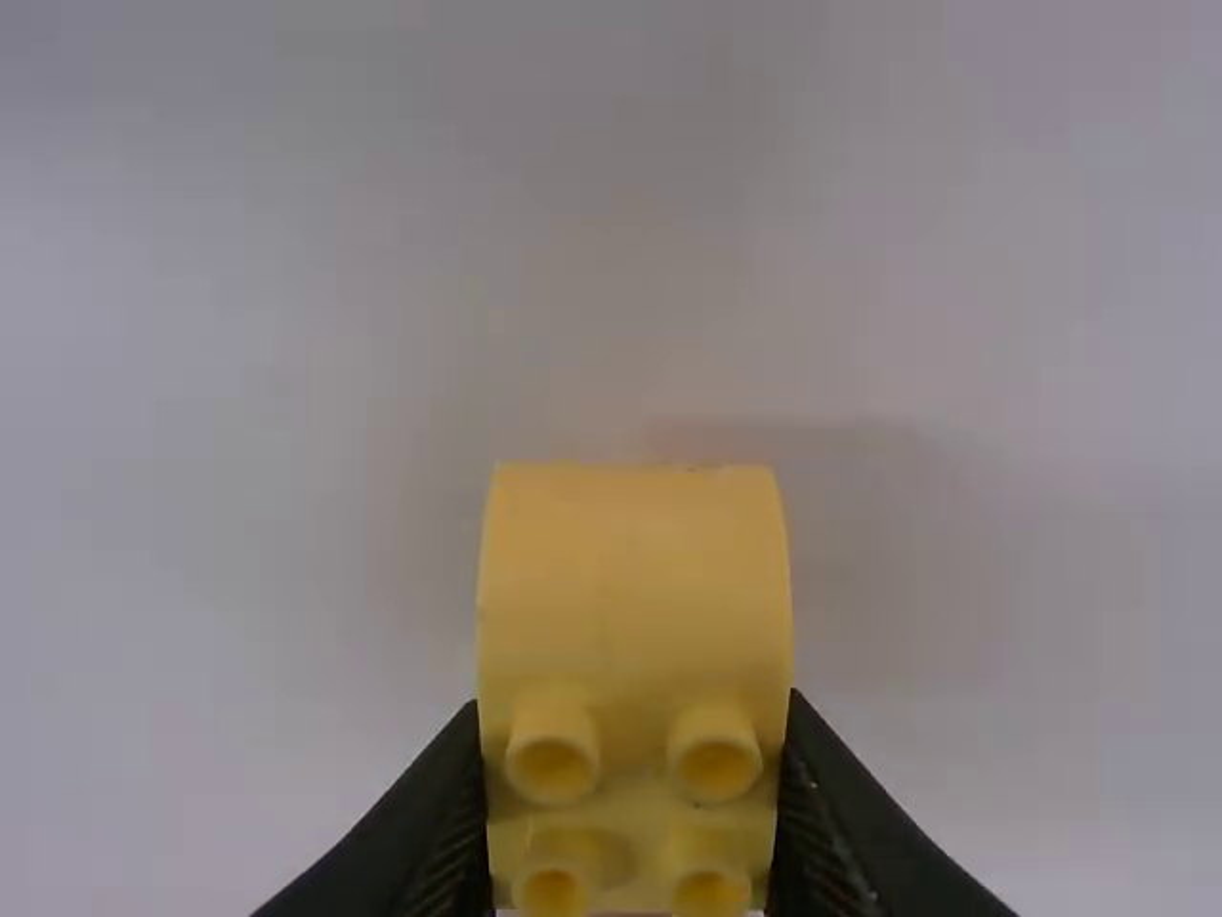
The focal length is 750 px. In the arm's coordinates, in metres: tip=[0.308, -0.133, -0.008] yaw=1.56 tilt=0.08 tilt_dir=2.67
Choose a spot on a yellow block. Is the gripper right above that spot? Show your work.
Yellow block: at (634, 595)
Going straight down, the gripper lands at: (631, 736)
Gap right in the image ≈ 0.000 m
Gap up in the image ≈ 0.024 m
Image right, in the arm's axes = (cos(yaw), sin(yaw)) = (cos(1.56), sin(1.56)) = (0.011, 1.000)
Image up, in the arm's axes = (-sin(yaw), cos(yaw)) = (-1.000, 0.011)
Move = gap right × image right + gap up × image up = 0.000 × (0.011, 1.000) + 0.024 × (-1.000, 0.011) = (-0.024, 0.000) m
Target = tip + move = (0.308, -0.133) + (-0.024, 0.000) = (0.284, -0.133) m
Length of the move = √((-0.024)² + 0.000²) = 0.024 m
Lined up (within 0.02 m)? 0.024 ≥ 0.02, so no
